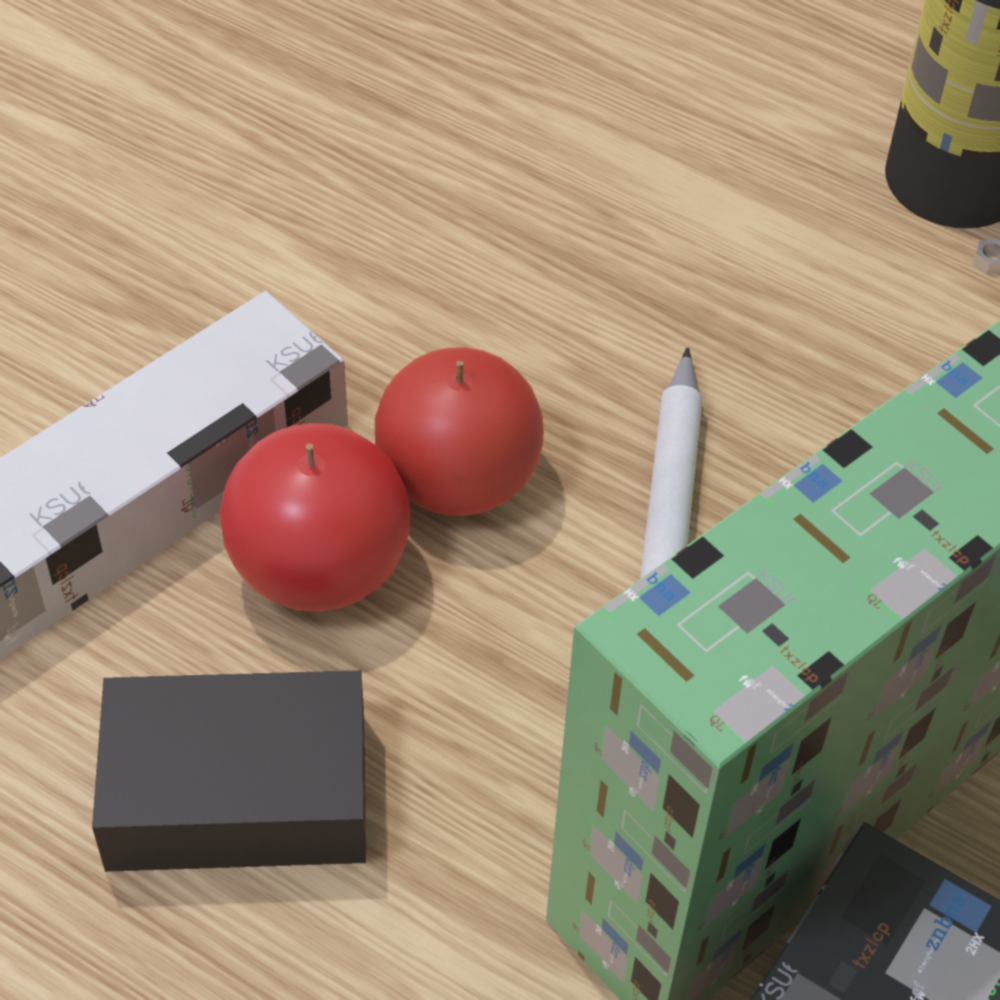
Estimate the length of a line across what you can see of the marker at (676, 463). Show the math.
True span ≈ 1.6 cm
Opposite edges: (654, 461), (695, 466)
Apparent span = √((695 − 654)² + (466 − 461)²) = 41 px
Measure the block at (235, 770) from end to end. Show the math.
True span ≈ 8.6 cm
Opposite edges: (96, 774), (364, 767)
Apparent span = √((364 − 96)² + (774 − 767)²) = 268 px
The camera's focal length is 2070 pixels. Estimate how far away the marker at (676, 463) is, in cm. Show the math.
Depth = focal length × true span / apparent span = 2070 × 1.6 / 41 = 80.8 cm
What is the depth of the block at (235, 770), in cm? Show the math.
Depth = focal length × true span / apparent span = 2070 × 8.6 / 268 = 66.4 cm
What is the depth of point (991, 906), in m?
0.607
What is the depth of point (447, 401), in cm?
73.0
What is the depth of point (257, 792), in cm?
66.4
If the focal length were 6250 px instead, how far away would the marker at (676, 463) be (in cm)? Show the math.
Depth = focal length × true span / apparent span = 6250 × 1.6 / 41 = 243.9 cm
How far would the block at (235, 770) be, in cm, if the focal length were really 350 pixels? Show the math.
Depth = focal length × true span / apparent span = 350 × 8.6 / 268 = 11.2 cm
